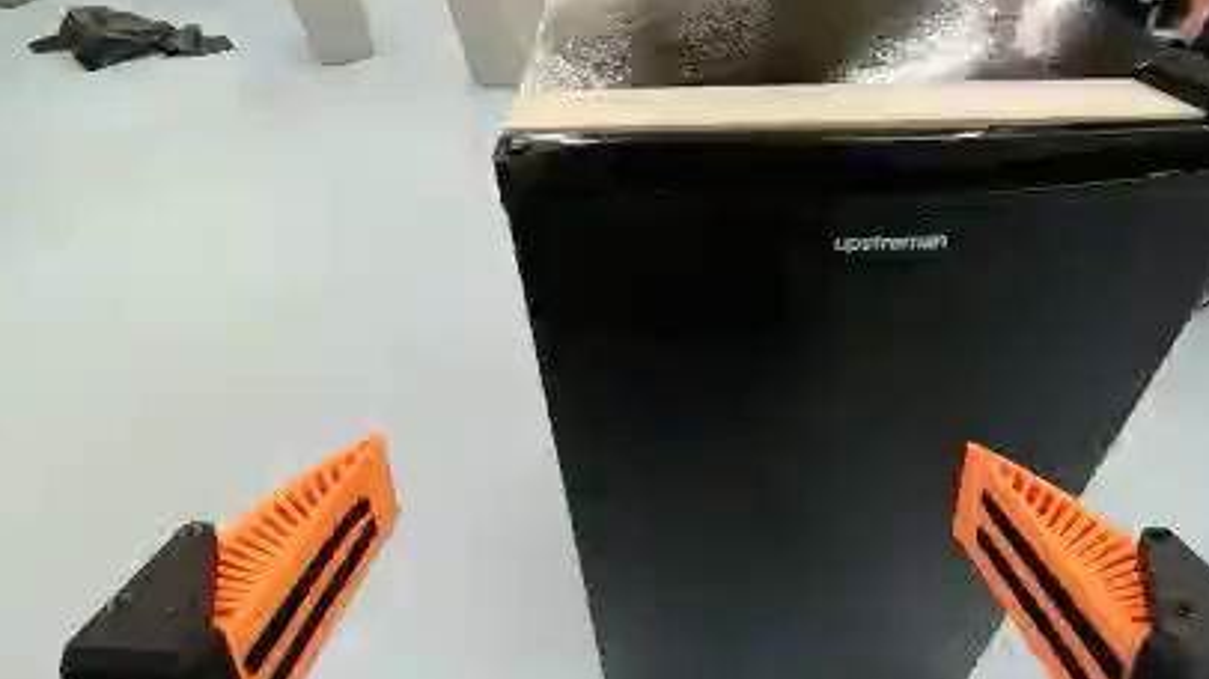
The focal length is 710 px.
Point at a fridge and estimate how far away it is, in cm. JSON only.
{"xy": [820, 13], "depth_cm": 57.3}
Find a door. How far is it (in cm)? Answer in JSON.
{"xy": [850, 421], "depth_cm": 55.9}
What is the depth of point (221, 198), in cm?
188.8
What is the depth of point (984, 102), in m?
0.450
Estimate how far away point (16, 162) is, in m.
2.080
